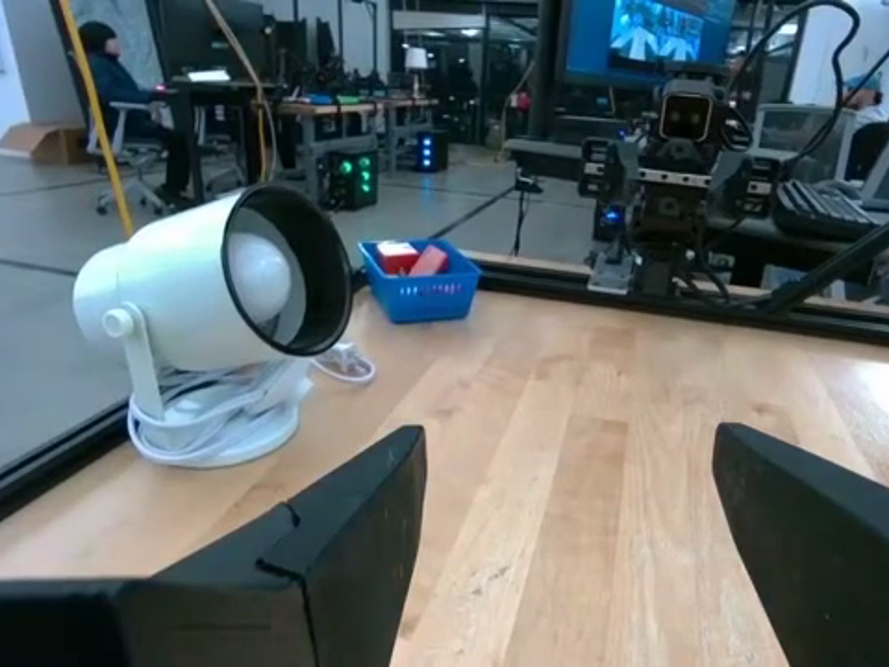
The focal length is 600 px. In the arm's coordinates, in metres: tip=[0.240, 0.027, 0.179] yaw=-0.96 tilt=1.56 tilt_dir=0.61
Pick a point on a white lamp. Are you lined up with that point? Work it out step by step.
White lamp: at (213, 297)
Spot straight below the gripper: below the image
Offset right in the image ≈ -0.170 m
Offset up in the image ≈ 0.221 m
Image right, in the arm's axes = (cos(yaw), sin(yaw)) = (cos(-0.96), sin(-0.96)) = (0.574, -0.819)
Image up, in the arm's axes = (-sin(yaw), cos(yaw)) = (0.819, 0.574)
Move = offset right × image right + offset up × image up = -0.170 × (0.574, -0.819) + 0.221 × (0.819, 0.574) = (0.083, 0.266) m
Target = tip + move = (0.240, 0.027) + (0.083, 0.266) = (0.323, 0.293) m
Distance to move = √(0.083² + 0.266²) = 0.279 m
Lined up (within 0.02 m)? 0.279 ≥ 0.02, so no
